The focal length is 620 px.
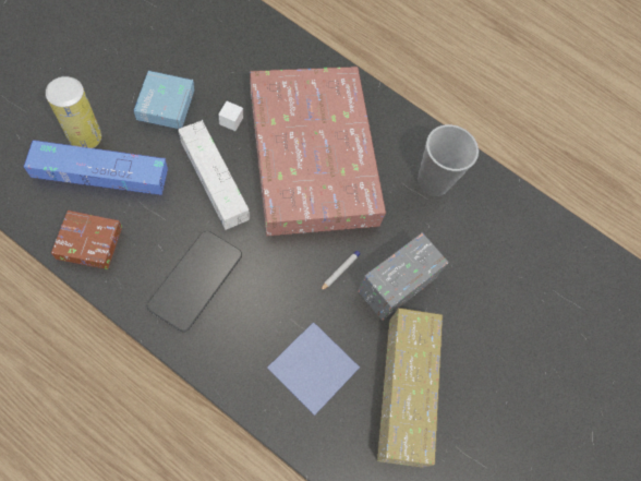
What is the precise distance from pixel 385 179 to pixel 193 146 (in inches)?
13.00

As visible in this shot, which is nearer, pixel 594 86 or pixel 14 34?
pixel 14 34

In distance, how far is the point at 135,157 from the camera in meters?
1.017

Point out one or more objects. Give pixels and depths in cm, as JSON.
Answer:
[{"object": "can", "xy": [73, 112], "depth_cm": 95.3}, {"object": "cube", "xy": [230, 116], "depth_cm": 107.1}, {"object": "box", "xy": [314, 151], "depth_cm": 103.3}]

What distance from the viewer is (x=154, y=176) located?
1.008 meters

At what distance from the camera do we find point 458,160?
1055 mm

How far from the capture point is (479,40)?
2.322 m

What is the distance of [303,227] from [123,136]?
1.144ft

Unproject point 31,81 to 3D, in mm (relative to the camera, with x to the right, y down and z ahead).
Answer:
(-501, -276, 1095)

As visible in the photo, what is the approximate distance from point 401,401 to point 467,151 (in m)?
0.423

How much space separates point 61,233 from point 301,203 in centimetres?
36.9

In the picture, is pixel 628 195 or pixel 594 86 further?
pixel 594 86

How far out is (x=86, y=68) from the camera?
1116 millimetres

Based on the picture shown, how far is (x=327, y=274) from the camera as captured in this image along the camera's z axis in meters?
1.009

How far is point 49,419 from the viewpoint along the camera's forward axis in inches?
65.79

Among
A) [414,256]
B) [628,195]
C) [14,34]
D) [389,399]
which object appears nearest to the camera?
[389,399]

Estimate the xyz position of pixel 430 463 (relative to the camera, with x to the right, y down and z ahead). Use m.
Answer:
(0.149, 0.302, 0.845)

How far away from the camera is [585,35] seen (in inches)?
93.99
